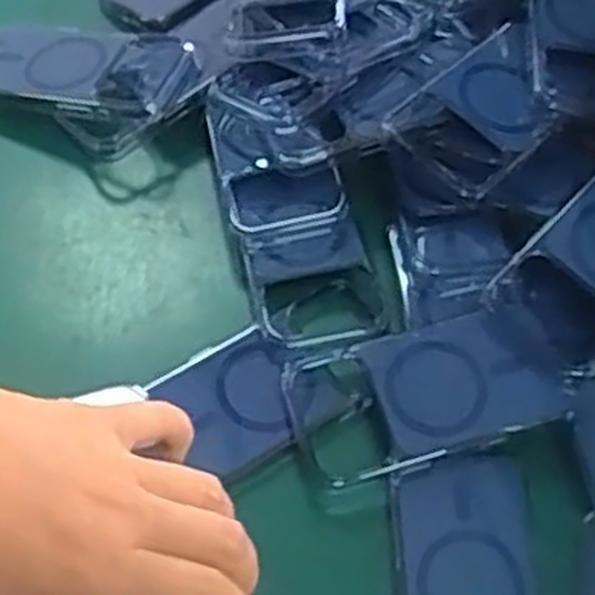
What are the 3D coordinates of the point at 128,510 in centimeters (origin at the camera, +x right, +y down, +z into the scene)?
(-5.9, 7.4, 34.4)

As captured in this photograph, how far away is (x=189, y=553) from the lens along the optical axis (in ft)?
1.139

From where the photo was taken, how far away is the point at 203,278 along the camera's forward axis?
0.576 meters

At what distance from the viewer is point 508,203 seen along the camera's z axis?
1.858 ft

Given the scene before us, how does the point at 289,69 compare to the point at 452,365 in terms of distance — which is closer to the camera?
the point at 452,365

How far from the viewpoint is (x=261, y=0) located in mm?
630

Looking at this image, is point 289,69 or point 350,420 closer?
point 350,420

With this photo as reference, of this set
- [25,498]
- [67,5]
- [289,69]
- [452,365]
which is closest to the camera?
[25,498]

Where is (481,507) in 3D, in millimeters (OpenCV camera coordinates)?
(97, 110, 515)

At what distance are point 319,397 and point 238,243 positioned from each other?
0.106m

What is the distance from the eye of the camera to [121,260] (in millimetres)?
591

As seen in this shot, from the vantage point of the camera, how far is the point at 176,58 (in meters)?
0.637

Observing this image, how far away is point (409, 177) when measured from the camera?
0.571m

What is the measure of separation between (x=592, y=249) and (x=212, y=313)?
219mm

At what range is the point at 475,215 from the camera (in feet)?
1.869

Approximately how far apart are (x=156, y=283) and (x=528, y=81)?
10.04 inches

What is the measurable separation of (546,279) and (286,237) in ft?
0.509

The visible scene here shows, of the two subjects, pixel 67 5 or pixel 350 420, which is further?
pixel 67 5

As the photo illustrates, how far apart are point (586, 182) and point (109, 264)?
288 millimetres

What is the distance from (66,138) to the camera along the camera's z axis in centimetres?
62.0

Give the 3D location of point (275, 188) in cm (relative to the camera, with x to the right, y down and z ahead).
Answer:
(-1.4, -6.7, 59.2)

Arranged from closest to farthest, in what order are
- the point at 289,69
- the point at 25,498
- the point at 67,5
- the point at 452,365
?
the point at 25,498, the point at 452,365, the point at 289,69, the point at 67,5

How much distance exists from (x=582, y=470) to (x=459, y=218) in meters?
0.158
